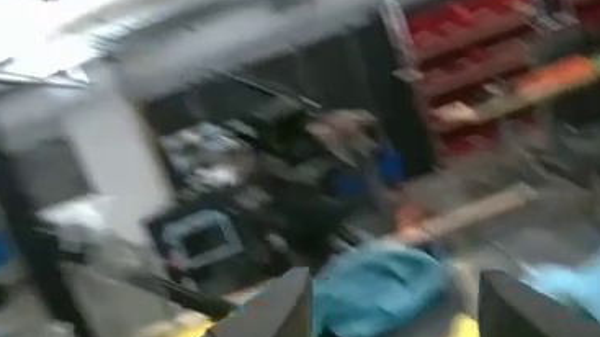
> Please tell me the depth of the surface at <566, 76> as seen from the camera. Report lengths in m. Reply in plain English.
The range from the camera to the surface at <566, 76> is 2.876 metres.
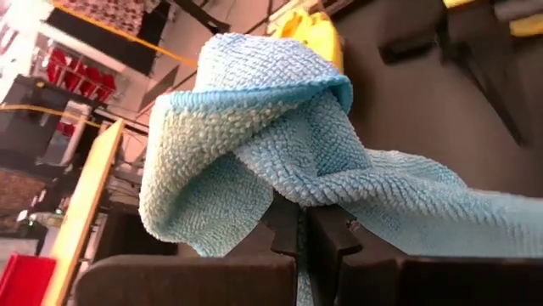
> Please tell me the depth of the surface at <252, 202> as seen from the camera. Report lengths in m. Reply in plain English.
The range from the camera to the surface at <252, 202> is 0.109 metres.
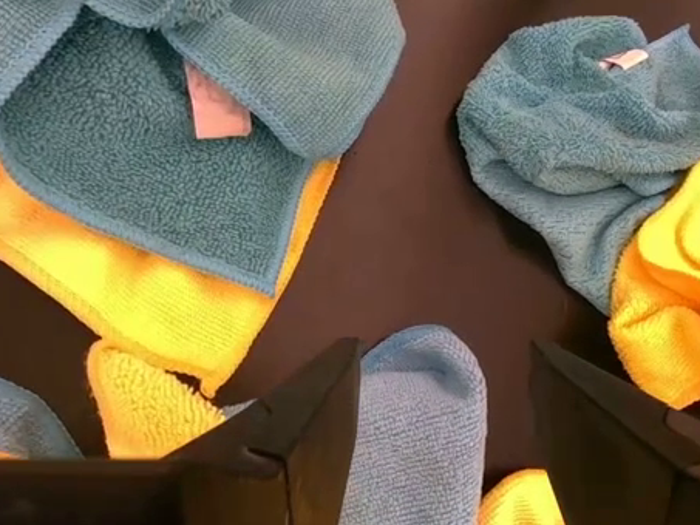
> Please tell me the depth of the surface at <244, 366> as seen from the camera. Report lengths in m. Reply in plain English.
The range from the camera to the surface at <244, 366> is 0.197 metres.
